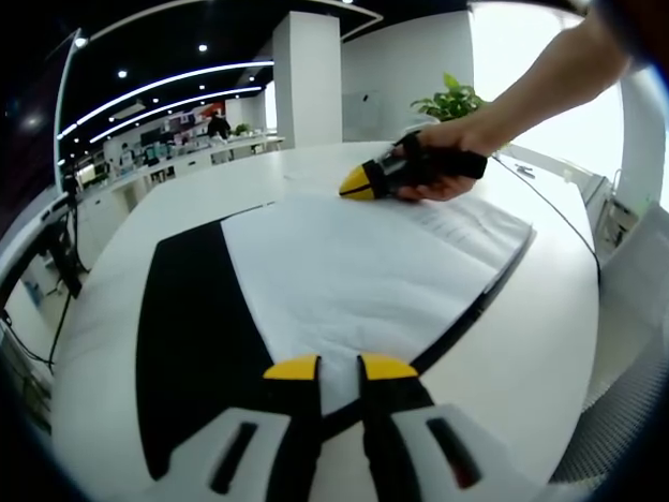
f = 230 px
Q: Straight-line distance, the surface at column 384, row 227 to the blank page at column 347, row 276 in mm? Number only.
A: 88
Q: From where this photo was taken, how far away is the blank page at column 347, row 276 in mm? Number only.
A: 183
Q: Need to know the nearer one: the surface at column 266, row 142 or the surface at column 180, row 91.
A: surface at column 266, row 142
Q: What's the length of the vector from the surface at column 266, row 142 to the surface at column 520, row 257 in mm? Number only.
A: 2597
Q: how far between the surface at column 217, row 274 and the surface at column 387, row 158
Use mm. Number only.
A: 245
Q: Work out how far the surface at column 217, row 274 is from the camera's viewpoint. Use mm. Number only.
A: 199
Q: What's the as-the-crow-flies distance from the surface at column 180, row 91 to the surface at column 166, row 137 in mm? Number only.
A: 1948
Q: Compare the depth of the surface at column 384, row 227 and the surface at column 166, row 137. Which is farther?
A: surface at column 166, row 137
